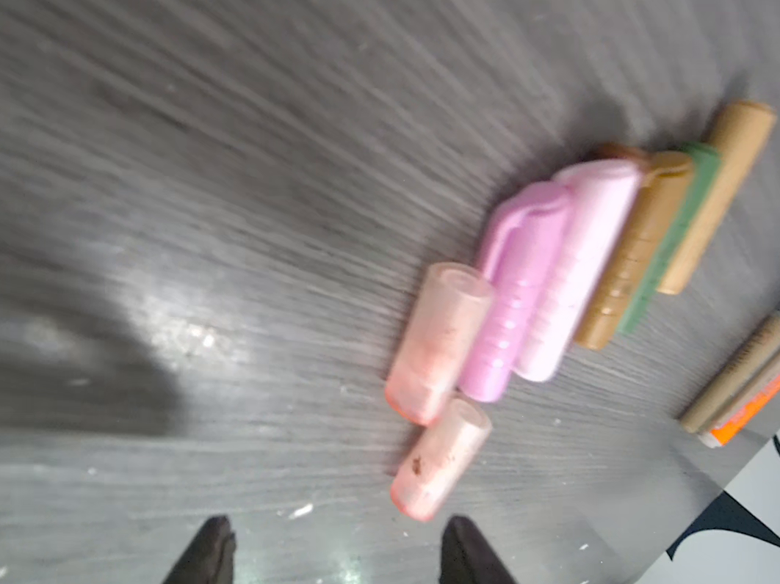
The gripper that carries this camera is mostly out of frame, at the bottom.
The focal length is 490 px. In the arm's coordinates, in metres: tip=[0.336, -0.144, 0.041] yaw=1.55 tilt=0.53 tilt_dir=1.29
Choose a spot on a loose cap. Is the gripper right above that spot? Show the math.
Loose cap: at (441, 457)
Going straight down, the gripper lands at: (264, 430)
Error right in the image ≈ 0.048 m
Error up in the image ≈ -0.028 m
Image right, in the arm's axes = (cos(yaw), sin(yaw)) = (cos(1.55), sin(1.55)) = (0.021, 1.000)
Image up, in the arm's axes = (-sin(yaw), cos(yaw)) = (-1.000, 0.021)
Move = error right · image right + error up · image up = 0.048 · (0.021, 1.000) + (-0.028) · (-1.000, 0.021) = (0.029, 0.047) m
Goal = tip + move = (0.336, -0.144) + (0.029, 0.047) = (0.365, -0.097) m
Length of the move = √(0.029² + 0.047²) = 0.055 m
Lined up (within 0.02 m)? 0.055 ≥ 0.02, so no
